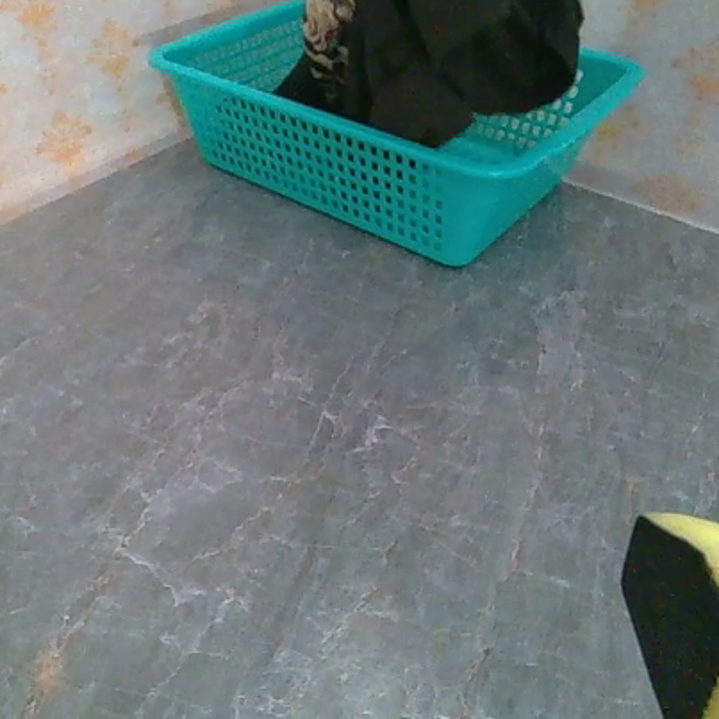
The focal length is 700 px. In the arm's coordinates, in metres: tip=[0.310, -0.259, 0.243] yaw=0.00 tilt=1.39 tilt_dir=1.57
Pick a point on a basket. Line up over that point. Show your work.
Basket: pixel (348, 156)
Spot straight below the gripper: below the image
Offset right in the image: about 0.051 m
Offset up in the image: about 0.417 m
Image right, in the arm's axes = (cos(yaw), sin(yaw)) = (cos(0.00), sin(0.00)) = (1.000, 0.000)
Image up, in the arm's axes = (-sin(yaw), cos(yaw)) = (0.000, 1.000)
Move = offset right * image right + offset up * image up = 0.051 * (1.000, 0.000) + 0.417 * (0.000, 1.000) = (0.051, 0.417) m
New position = tip + move = (0.310, -0.259) + (0.051, 0.417) = (0.361, 0.158) m
Distance to move = sqrt(0.051^2 + 0.417^2) = 0.420 m
Lined up before moving (within 0.02 m)? 0.420 >= 0.02, so no
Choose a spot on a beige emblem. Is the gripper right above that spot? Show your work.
Beige emblem: pixel (325, 16)
Spot straight below the gripper: below the image
Offset right in the image: about 0.031 m
Offset up in the image: about 0.419 m
Image right, in the arm's axes = (cos(yaw), sin(yaw)) = (cos(0.00), sin(0.00)) = (1.000, 0.000)
Image up, in the arm's axes = (-sin(yaw), cos(yaw)) = (0.000, 1.000)
Move = offset right * image right + offset up * image up = 0.031 * (1.000, 0.000) + 0.419 * (0.000, 1.000) = (0.031, 0.419) m
New position = tip + move = (0.310, -0.259) + (0.031, 0.419) = (0.341, 0.160) m
Distance to move = sqrt(0.031^2 + 0.419^2) = 0.420 m
Lined up (within 0.02 m)? 0.420 >= 0.02, so no
